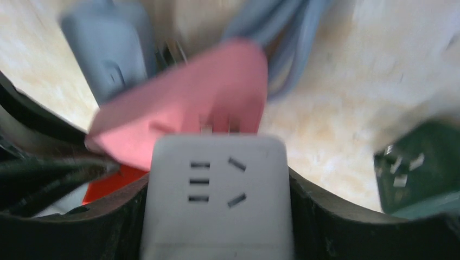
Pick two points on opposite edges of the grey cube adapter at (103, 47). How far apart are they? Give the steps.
Actual size ≈ 5.1 cm
Opposite edges: (77, 60), (150, 25)
Size in pixels = √((150 − 77)² + (60 − 25)²) = 81 px
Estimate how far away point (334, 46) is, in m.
0.141
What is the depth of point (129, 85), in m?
0.156
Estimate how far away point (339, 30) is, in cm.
13.4
